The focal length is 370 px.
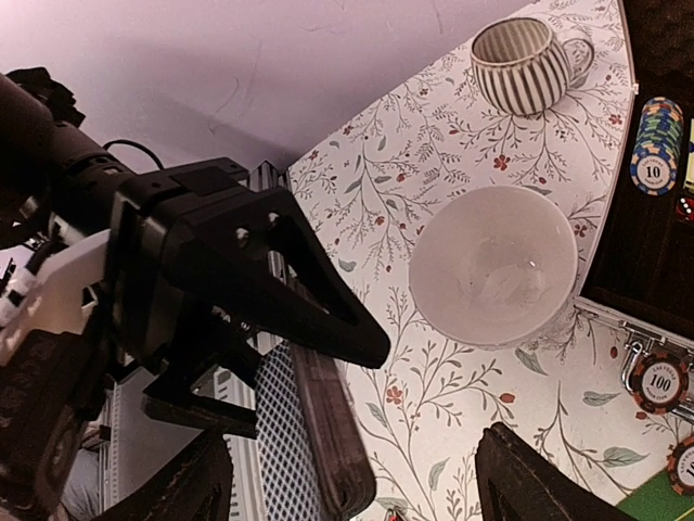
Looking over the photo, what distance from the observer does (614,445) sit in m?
0.178

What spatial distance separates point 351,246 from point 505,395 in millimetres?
226

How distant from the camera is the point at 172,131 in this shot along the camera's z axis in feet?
1.753

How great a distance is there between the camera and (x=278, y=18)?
43.9 cm

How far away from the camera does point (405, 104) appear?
1.512ft

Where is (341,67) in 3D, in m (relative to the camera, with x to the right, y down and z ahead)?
(-0.012, -0.291, 0.515)

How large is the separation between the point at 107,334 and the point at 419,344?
0.240m

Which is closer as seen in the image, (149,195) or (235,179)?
(149,195)

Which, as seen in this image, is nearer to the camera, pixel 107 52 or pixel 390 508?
pixel 390 508

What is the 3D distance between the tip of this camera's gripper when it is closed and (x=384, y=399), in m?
0.218

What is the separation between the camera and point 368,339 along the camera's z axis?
0.412 ft

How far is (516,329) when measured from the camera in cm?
21.2

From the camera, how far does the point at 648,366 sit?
0.173 m

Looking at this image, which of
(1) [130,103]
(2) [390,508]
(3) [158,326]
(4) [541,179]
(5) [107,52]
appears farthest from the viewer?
(1) [130,103]

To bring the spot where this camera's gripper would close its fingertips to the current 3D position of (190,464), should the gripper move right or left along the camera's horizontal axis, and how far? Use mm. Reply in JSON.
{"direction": "left", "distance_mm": 39}

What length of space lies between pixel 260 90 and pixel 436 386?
0.479 metres

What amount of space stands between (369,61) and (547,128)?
1.024 ft

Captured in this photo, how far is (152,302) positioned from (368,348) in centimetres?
7.4

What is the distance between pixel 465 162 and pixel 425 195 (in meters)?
0.055

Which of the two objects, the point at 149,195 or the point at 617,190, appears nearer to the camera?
the point at 149,195

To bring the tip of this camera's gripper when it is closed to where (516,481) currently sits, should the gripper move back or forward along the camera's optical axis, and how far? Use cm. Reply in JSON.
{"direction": "back", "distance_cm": 2.3}

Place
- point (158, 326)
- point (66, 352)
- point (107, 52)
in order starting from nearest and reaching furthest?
point (66, 352)
point (158, 326)
point (107, 52)

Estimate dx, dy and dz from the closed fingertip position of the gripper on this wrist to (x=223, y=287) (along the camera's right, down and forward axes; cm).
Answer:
(-3.8, -4.4, 1.1)

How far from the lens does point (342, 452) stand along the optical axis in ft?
0.308

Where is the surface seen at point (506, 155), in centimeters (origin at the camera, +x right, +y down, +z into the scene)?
(15.5, -10.1, 33.2)

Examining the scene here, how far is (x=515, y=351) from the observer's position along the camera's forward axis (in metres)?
0.252

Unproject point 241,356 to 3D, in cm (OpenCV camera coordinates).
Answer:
(-5.3, 4.8, 17.3)
